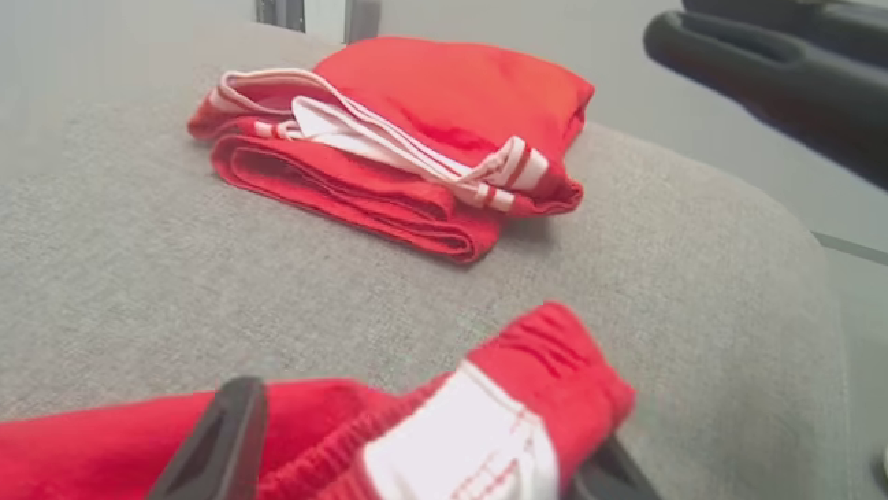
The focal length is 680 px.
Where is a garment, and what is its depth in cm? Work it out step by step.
Location: (408, 140)
Opposite edges: (234, 72), (580, 187)
Size in pixels = sqrt((580 - 234)^2 + (187 - 72)^2) = 365 px
True size ≈ 16.1 cm
Distance = focal length * true size / size in pixels = 680 * 16.1 / 365 = 30.0 cm
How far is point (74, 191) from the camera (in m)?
0.294
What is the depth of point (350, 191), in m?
0.293
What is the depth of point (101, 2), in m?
0.740
